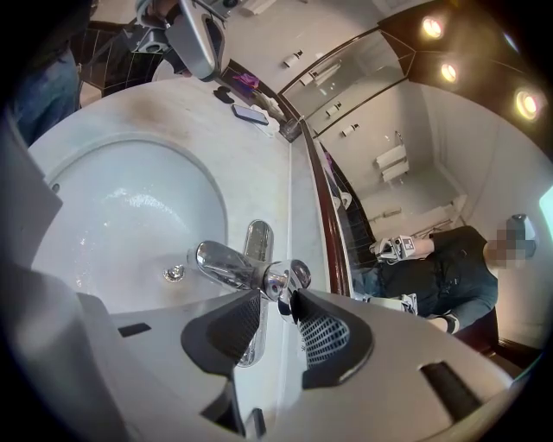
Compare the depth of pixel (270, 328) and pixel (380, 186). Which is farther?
Pixel (380, 186)
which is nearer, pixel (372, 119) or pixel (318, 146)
Pixel (318, 146)
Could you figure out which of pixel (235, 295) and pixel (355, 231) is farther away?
Pixel (355, 231)
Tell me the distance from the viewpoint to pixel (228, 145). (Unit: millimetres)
314 mm
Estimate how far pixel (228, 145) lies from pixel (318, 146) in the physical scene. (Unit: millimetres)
403 mm
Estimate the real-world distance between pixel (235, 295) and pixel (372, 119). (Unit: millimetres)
1524 mm
